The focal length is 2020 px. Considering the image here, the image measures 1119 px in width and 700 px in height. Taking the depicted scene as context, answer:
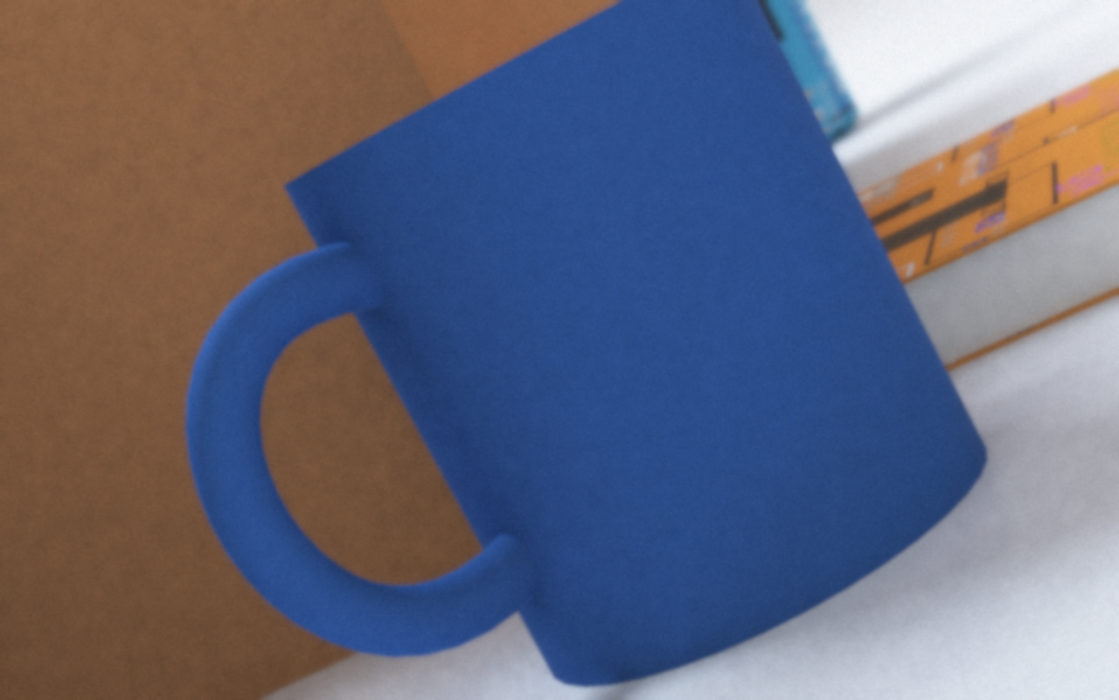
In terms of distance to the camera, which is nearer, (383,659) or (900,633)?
(900,633)

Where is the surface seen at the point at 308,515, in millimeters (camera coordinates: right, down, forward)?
(-48, 32, 386)

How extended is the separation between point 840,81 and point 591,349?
0.587 m

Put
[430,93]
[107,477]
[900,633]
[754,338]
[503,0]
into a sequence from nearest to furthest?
1. [900,633]
2. [754,338]
3. [430,93]
4. [107,477]
5. [503,0]

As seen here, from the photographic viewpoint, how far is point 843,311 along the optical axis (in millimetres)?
280

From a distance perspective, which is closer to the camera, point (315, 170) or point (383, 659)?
point (315, 170)

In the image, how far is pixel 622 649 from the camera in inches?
11.17

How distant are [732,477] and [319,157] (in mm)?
129

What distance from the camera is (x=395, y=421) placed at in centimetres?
37.9

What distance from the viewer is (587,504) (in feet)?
0.909

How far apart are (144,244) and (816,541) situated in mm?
161

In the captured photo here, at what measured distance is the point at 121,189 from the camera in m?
0.378

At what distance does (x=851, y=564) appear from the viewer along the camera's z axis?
0.904 ft

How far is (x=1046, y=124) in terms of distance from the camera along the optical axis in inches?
17.69

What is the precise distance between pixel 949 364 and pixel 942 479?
0.267ft

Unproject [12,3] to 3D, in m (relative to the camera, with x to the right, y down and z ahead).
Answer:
(-0.101, -0.064, 0.373)

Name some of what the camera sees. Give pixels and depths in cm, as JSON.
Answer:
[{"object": "mug", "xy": [604, 355], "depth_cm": 27.0}]

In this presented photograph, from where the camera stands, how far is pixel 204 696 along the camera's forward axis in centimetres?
39.8
